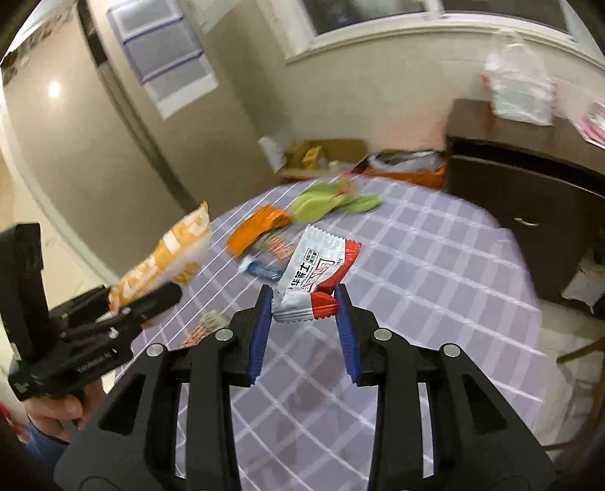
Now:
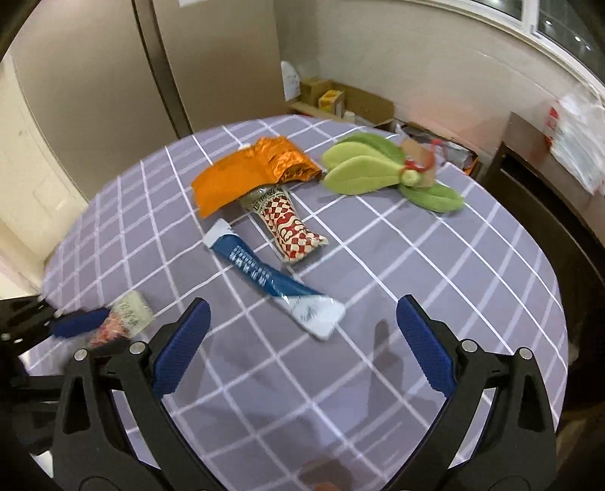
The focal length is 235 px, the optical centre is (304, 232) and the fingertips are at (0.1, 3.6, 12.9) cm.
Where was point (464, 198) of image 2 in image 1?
[385, 195]
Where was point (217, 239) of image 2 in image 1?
[247, 266]
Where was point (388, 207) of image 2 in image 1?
[335, 221]
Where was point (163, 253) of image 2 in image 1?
[219, 284]
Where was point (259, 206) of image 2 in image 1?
[265, 244]
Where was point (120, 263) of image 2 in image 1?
[190, 300]
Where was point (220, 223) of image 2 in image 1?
[247, 258]
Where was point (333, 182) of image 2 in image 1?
[300, 219]
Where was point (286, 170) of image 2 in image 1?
[273, 222]
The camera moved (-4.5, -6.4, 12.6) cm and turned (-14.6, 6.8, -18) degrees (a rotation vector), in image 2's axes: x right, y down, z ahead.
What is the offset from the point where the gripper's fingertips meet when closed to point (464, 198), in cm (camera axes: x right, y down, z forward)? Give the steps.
Same point in image 1: (385, 195)
Lens distortion: too large to triangulate
Depth by eye ≈ 17.1 cm
Right of the camera ≈ 14.3 cm
Down from the camera ≈ -3.0 cm
Offset = (right, down, depth) − fingertips = (14.3, -3.0, 17.1) − (0.1, 3.6, 12.9) = (14.2, -6.6, 4.2) cm
Between the fingers? no
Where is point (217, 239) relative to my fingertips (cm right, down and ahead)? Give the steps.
Same point in image 1: (247, 266)
Lens distortion: small
Without the rotation = (247, 266) rotated by (14.6, -6.8, 18) degrees = (218, 182)
Disparity in y = 182 − 239 = -57 px
Pixels from centre = 182 − 232 = -50 px
Depth = (focal length × move down − pixels from centre × move ahead) / disparity = (235 × (-6.4) − (-50) × 12.6) / (-57) = (-1504 − (-630)) / (-57) = -874 / (-57) = 15.3 cm
Right of the camera ≈ -5.9 cm
Down from the camera ≈ 0.5 cm
Offset = (right, down, depth) − fingertips = (-5.9, 0.5, 15.3) − (0.1, 3.6, 12.9) = (-6.0, -3.1, 2.4) cm
Between the fingers? no
